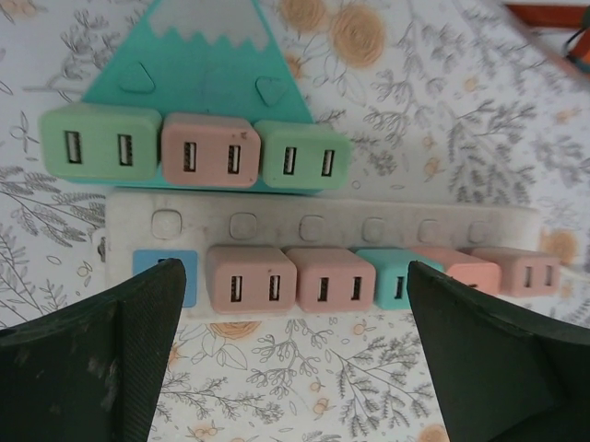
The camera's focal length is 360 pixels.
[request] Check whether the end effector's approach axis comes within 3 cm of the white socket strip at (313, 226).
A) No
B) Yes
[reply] A)
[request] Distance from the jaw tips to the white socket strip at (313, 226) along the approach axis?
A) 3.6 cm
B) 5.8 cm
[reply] B)
